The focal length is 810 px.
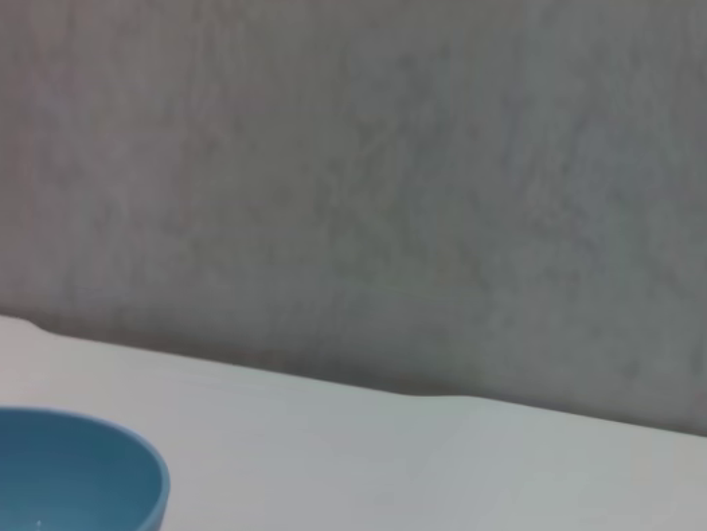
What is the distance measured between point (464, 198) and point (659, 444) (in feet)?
0.741

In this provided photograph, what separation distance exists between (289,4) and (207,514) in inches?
14.83

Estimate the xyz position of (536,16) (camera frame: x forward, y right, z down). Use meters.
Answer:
(0.573, 0.129, -0.174)

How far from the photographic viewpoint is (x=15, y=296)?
0.748 metres

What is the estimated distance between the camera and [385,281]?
2.126ft

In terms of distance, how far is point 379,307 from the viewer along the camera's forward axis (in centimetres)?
65.4

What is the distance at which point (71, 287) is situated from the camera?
0.729 m

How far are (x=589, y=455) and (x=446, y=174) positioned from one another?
225 millimetres

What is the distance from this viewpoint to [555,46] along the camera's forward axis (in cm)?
57.5

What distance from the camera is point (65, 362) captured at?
25.18 inches

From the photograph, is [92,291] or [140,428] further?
[92,291]

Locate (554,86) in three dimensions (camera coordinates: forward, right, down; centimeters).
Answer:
(58.1, 14.3, -12.7)

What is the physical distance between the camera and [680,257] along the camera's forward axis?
0.591 meters

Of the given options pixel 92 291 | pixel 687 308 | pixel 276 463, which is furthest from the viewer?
pixel 92 291

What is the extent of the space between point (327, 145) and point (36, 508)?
363mm

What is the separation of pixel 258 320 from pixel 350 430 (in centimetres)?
16.7

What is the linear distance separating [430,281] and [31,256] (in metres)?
0.360

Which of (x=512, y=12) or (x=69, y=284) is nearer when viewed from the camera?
(x=512, y=12)

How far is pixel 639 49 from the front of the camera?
0.564 metres

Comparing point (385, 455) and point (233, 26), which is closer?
point (385, 455)

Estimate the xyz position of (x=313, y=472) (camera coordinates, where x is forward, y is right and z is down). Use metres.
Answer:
(0.483, -0.023, 0.123)

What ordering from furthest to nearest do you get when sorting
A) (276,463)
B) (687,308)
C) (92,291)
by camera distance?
(92,291) → (687,308) → (276,463)

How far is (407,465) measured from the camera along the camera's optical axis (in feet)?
1.652
